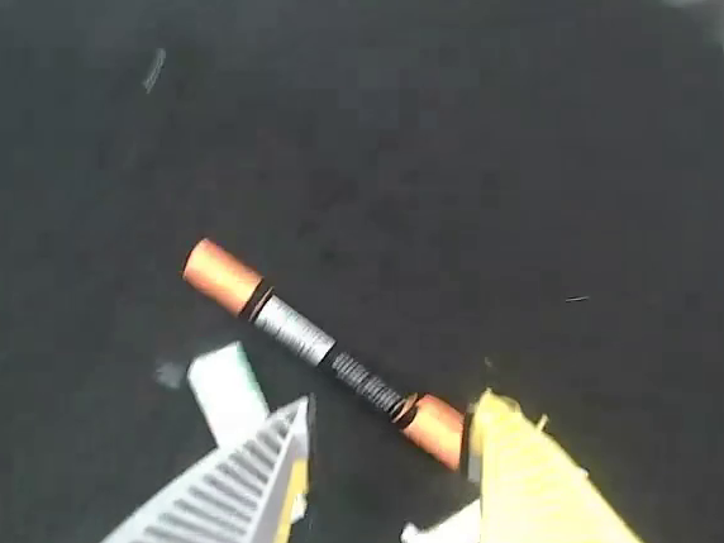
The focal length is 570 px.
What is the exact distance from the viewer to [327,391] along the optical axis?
21.7 cm

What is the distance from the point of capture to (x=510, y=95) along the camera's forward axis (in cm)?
26.3

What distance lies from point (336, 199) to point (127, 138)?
0.260 feet

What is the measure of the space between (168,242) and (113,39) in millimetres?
75

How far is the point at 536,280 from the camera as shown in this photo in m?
0.254

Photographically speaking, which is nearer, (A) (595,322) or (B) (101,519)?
(B) (101,519)

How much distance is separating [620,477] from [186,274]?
0.205 metres

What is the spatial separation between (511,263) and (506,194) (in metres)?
0.031

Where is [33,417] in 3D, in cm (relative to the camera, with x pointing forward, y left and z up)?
(18.8, 10.8, -4.8)

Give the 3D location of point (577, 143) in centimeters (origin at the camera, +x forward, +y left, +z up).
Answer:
(27.2, -10.1, 6.0)

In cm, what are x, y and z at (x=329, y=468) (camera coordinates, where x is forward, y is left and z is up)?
(21.5, 1.2, -7.3)

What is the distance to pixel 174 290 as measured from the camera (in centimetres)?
20.3

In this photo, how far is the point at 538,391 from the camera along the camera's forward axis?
248 mm

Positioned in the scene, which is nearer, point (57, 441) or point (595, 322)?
point (57, 441)

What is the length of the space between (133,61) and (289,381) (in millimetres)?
130

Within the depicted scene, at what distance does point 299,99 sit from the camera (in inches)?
8.94

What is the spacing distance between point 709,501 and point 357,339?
189 mm

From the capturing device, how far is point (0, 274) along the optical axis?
0.190m

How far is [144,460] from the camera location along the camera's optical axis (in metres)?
0.196

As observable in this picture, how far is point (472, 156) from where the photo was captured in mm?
251
